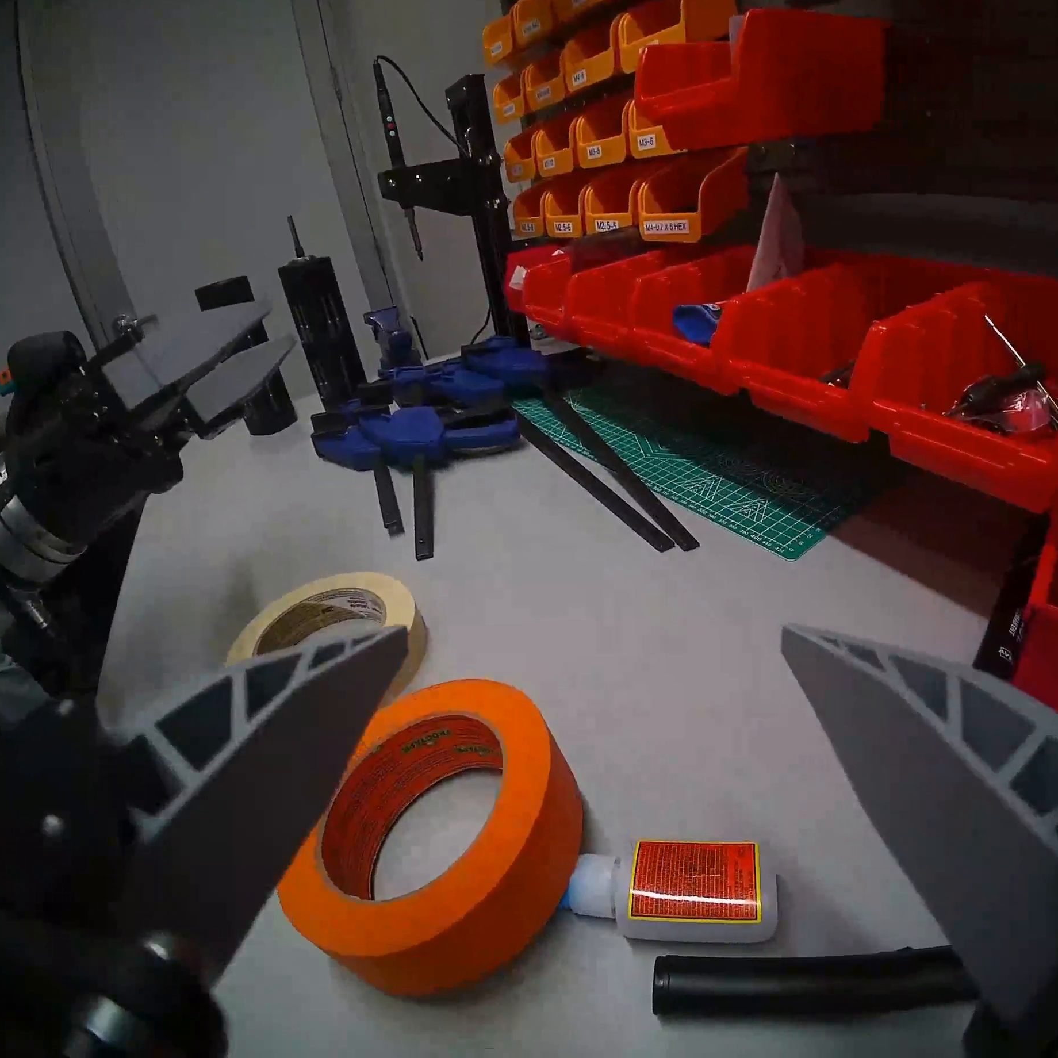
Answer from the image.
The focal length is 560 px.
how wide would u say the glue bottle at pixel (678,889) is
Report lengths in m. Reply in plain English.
The true width of the glue bottle at pixel (678,889) is 0.033 meters.

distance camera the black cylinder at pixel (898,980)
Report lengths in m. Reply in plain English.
From where the picture was taken, the black cylinder at pixel (898,980) is about 0.143 meters away.

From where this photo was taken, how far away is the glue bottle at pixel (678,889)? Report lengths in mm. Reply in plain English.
From where the picture was taken, the glue bottle at pixel (678,889) is about 178 millimeters away.

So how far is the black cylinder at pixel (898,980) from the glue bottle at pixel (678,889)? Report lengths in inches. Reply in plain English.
The Euclidean distance from the black cylinder at pixel (898,980) to the glue bottle at pixel (678,889) measures 3.1 inches.

